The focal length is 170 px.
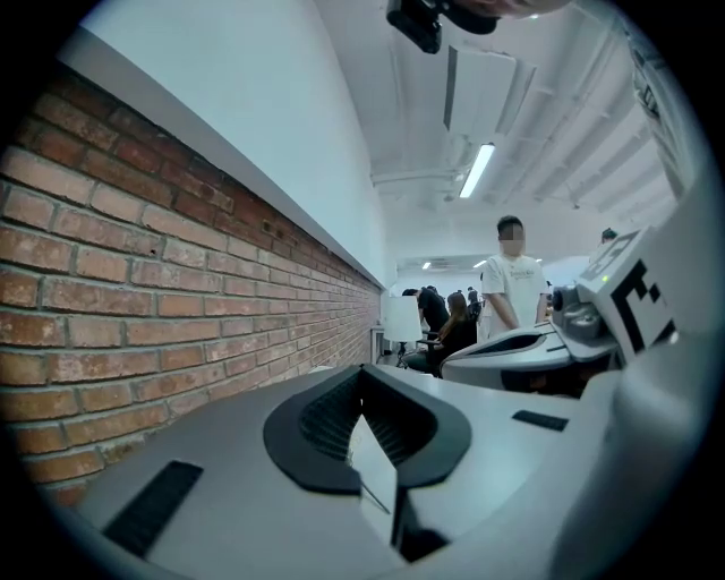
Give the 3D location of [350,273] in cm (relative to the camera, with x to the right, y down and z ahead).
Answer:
(-8.3, -10.4, 154.8)

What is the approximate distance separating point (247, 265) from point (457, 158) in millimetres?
2934

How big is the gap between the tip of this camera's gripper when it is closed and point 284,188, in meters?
0.532

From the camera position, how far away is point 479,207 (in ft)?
10.489

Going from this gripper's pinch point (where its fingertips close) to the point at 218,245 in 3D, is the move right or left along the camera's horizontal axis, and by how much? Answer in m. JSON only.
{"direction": "left", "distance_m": 0.387}

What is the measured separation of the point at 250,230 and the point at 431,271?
177.56 inches

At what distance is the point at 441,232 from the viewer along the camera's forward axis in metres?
3.396

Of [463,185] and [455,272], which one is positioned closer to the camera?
[463,185]

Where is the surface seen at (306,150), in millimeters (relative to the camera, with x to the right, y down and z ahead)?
(-207, -525, 546)

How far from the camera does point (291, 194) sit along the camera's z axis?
18.98 inches

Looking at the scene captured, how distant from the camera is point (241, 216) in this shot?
0.445 m

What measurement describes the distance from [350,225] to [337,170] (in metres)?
0.365

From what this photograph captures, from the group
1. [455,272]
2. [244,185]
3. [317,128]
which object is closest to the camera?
[244,185]

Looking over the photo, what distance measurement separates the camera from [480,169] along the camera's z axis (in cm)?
178.1

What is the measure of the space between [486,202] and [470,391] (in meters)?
4.608

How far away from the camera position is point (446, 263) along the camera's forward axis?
13.445 ft

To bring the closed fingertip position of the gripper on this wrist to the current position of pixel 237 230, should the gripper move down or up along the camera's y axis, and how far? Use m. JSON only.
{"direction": "up", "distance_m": 0.216}

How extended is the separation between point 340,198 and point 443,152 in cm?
226.3

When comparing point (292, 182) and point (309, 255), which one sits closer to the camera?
point (292, 182)

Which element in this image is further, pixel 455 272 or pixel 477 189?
pixel 455 272

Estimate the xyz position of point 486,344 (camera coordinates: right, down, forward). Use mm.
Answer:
(120, 57, 135)

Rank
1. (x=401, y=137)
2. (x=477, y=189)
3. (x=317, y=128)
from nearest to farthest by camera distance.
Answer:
(x=317, y=128) < (x=401, y=137) < (x=477, y=189)

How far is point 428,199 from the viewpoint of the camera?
2.992 meters

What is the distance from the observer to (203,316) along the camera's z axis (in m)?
0.328

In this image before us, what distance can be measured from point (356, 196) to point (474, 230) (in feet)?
10.701

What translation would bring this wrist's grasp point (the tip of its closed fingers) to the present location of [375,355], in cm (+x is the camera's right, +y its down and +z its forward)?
(22.7, 99.0, 230.6)

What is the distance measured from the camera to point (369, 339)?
234.3 centimetres
